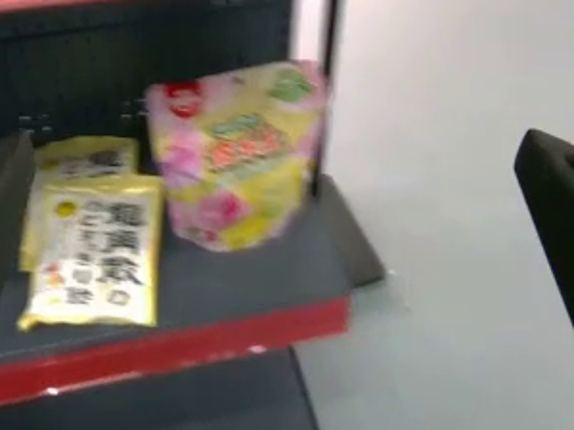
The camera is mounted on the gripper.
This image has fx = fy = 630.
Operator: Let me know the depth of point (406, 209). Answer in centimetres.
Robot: about 144 cm
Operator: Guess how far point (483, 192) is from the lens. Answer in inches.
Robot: about 59 in
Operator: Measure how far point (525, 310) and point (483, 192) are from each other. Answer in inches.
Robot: about 12 in
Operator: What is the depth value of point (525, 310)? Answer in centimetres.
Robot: about 131 cm
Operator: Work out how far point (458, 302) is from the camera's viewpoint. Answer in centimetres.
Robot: about 130 cm
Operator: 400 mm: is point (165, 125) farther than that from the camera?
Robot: yes
